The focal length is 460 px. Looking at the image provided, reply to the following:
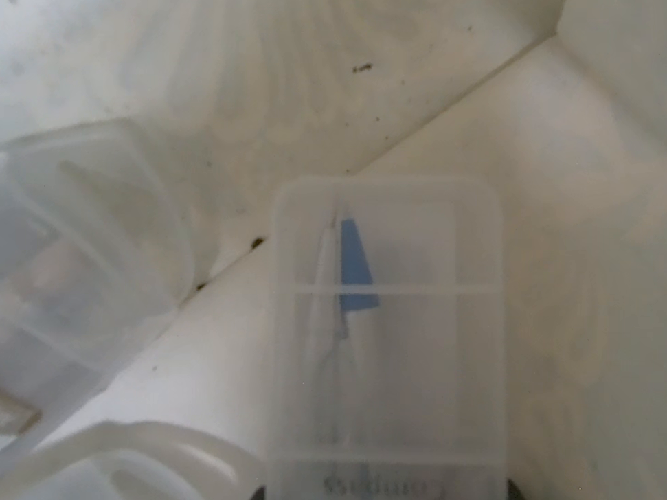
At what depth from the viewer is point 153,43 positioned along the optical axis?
0.075 metres

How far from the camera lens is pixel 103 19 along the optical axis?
0.070m

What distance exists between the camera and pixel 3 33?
6.6 cm

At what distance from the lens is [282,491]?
0.265ft

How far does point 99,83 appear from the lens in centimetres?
7.6
